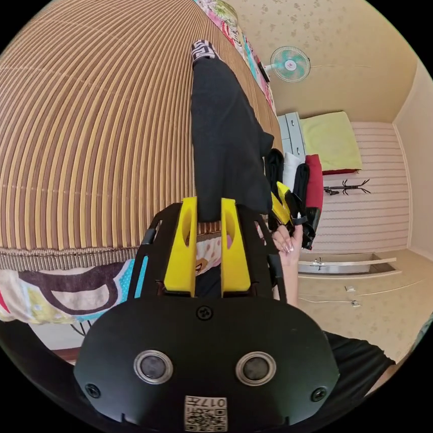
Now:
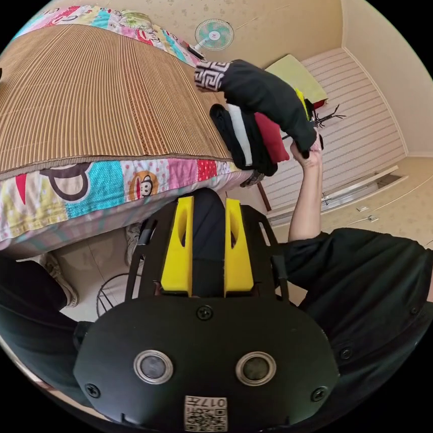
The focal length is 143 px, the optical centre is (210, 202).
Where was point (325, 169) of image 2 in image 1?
[331, 232]
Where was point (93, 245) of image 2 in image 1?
hidden
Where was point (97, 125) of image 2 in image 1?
[149, 172]
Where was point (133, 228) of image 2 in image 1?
hidden
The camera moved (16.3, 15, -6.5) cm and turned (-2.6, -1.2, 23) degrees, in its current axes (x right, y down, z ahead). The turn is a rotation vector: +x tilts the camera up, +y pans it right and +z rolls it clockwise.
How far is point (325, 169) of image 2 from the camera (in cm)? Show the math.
In image 1: (331, 232)
Lens distortion: too large to triangulate
Depth ≈ 189.8 cm
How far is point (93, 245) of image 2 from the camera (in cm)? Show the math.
In image 1: hidden, so can't triangulate
Depth ≈ 64.4 cm
